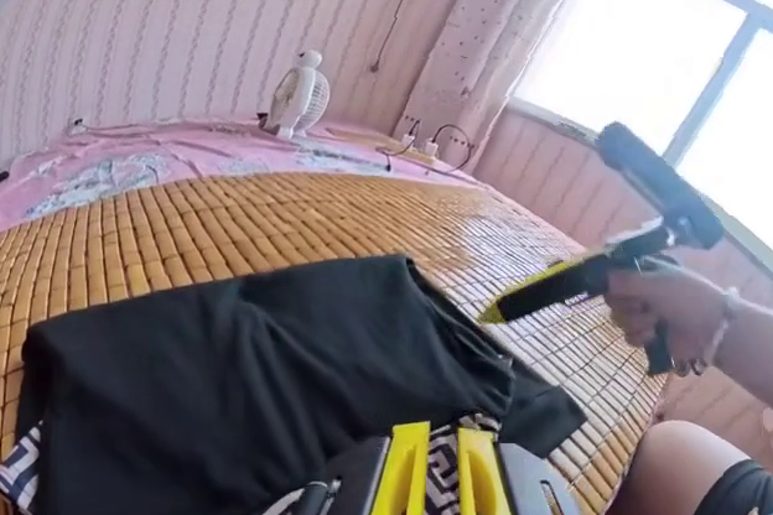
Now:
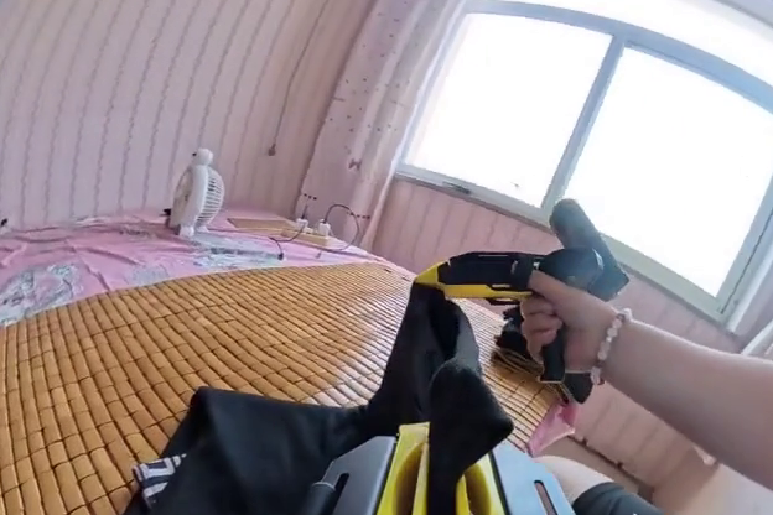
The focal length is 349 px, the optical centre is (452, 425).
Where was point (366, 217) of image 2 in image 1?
[470, 145]
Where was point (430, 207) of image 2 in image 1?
[541, 144]
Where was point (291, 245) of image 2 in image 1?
[397, 160]
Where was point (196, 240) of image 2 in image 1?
[295, 142]
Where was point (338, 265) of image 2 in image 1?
[447, 185]
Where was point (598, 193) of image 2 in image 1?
[720, 162]
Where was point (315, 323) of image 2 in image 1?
[436, 235]
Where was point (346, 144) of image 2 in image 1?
[457, 70]
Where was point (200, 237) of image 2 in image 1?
[299, 139]
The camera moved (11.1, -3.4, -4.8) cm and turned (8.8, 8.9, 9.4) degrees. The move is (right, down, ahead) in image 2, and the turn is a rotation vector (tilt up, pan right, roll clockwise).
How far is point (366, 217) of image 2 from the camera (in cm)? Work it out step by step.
In image 1: (470, 145)
Lens distortion: too large to triangulate
Depth: about 166.6 cm
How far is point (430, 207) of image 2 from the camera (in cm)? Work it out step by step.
In image 1: (541, 144)
Lens distortion: too large to triangulate
Depth: about 164.5 cm
